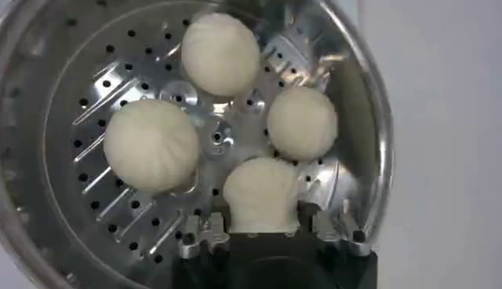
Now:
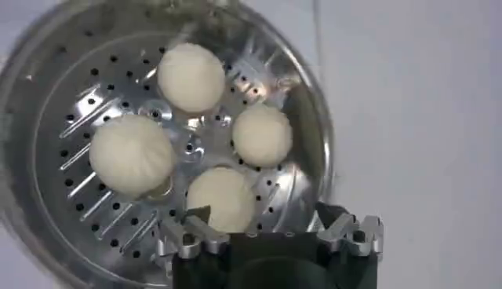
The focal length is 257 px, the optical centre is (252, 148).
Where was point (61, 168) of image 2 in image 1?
[75, 160]
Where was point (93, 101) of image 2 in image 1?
[109, 84]
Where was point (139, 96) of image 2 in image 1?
[160, 78]
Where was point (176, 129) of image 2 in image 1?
[203, 115]
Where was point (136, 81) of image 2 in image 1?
[157, 59]
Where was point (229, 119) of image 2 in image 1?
[263, 104]
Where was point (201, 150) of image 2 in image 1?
[231, 140]
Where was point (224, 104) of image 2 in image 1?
[258, 87]
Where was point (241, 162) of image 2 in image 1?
[276, 154]
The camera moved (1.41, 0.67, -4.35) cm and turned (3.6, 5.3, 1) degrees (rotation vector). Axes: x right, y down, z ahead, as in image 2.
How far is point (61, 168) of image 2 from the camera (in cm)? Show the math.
Same point in image 1: (75, 160)
Lens distortion: small
With the camera's turn undone = (75, 160) rotated by (-3.6, -5.3, -1) degrees = (37, 181)
Shift in x = 37 − 61 = -24 px
Pixels from centre = 37 − 252 = -215 px
Depth = (focal length × move right − pixels from centre × move ahead) ÷ shift = (257 × 1.41 − (-215) × (-4.35)) ÷ (-24) = (362.37 − 935.25) ÷ (-24) = -572.88 ÷ (-24) = 23.9 cm
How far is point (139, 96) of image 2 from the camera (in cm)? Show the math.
Same point in image 1: (160, 78)
Lens distortion: small
With the camera's turn undone = (160, 78) rotated by (-3.6, -5.3, -1) degrees = (133, 95)
Shift in x = 133 − 139 = -6 px, too small to triangulate
Estimated depth ≈ 28.1 cm
